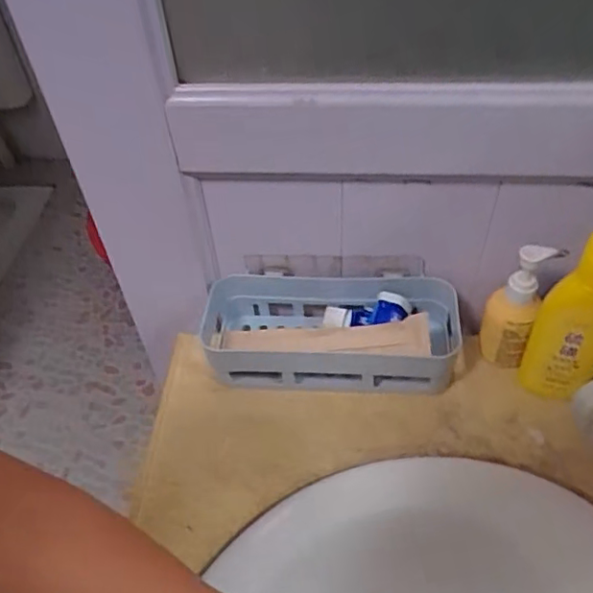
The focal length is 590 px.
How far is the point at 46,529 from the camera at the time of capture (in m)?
0.328

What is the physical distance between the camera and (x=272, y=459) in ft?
1.787

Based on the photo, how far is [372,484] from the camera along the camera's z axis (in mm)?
507

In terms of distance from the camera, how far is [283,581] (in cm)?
49.6

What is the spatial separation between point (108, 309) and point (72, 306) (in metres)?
0.095

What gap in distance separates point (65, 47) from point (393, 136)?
0.315 meters

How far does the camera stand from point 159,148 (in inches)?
20.83

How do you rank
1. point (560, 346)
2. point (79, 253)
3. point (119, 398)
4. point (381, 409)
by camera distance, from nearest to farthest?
1. point (560, 346)
2. point (381, 409)
3. point (119, 398)
4. point (79, 253)

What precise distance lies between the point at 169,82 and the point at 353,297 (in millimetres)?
286

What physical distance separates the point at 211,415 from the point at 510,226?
0.337 m

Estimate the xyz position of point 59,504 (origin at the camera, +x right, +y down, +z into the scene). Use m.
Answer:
(-0.137, 0.120, 0.340)

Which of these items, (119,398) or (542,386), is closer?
(542,386)

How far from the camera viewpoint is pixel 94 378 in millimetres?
1374

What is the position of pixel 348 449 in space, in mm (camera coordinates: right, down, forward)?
(48, 141, 539)

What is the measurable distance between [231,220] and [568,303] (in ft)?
1.019

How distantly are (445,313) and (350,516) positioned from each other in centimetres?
23.0

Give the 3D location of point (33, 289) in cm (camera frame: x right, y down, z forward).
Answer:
(-67.1, -1.8, 152.0)

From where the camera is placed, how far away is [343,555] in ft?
1.621

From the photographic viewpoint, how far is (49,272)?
4.987ft

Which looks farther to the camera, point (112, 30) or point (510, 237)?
point (510, 237)

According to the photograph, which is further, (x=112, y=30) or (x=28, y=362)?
(x=28, y=362)

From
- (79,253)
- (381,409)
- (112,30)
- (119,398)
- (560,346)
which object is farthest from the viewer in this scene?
(79,253)

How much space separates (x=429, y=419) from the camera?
55.5cm
